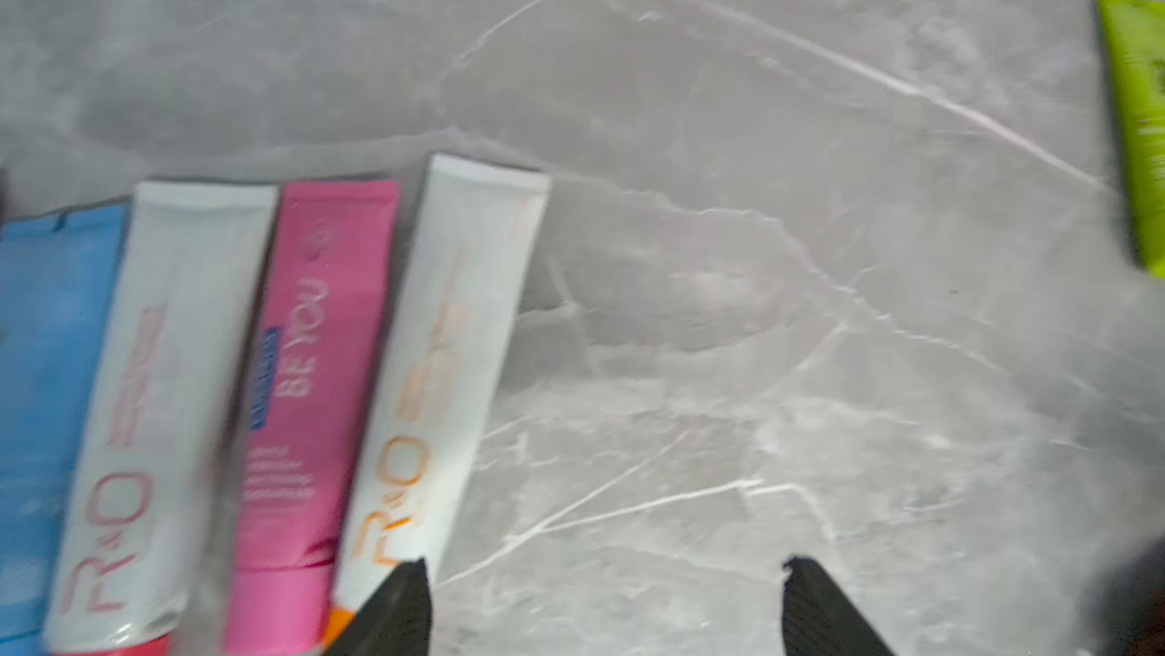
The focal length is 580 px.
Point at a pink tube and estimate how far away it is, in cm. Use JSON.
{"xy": [330, 251], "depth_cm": 20.9}
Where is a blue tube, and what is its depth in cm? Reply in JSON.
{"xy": [54, 262], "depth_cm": 19.4}
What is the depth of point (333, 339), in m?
0.20
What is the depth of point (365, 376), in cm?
19.8
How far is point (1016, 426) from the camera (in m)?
0.25
